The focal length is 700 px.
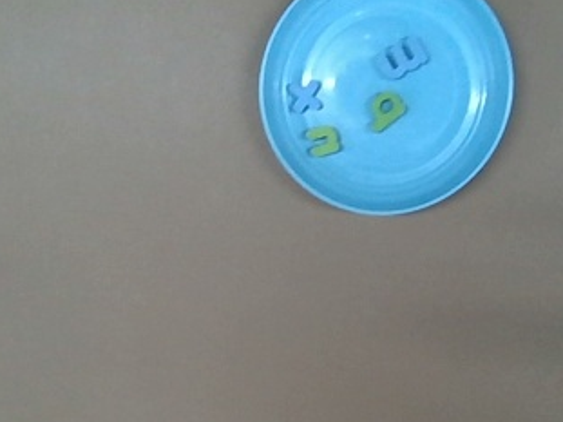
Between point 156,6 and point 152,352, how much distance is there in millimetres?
303

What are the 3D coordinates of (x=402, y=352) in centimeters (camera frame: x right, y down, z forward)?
(10.7, 12.5, 61.3)

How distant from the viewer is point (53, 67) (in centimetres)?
61.5

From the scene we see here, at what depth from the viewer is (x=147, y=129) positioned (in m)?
0.613

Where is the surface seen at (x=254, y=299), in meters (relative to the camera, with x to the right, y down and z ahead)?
(-0.024, 0.079, 0.621)

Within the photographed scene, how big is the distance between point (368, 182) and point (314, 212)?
5.4 centimetres

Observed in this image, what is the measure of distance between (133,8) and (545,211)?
1.263 ft

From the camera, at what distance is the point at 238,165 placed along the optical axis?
1.996 ft

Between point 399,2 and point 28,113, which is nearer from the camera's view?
point 399,2

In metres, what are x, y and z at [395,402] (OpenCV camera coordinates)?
(0.102, 0.172, 0.619)

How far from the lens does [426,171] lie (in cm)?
58.1

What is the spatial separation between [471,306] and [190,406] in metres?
0.270

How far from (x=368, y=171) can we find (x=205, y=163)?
0.140 m

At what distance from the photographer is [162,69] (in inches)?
23.83

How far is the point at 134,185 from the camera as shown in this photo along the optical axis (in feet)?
2.036

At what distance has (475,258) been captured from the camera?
596mm

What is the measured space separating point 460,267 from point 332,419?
179mm

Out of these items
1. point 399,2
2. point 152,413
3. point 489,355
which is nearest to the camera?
point 399,2

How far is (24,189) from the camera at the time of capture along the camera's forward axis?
0.632 meters

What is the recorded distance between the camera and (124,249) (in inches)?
24.76

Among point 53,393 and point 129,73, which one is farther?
point 53,393

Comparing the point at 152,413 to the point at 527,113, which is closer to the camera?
the point at 527,113

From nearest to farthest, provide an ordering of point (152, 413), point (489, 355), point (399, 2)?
point (399, 2) → point (489, 355) → point (152, 413)
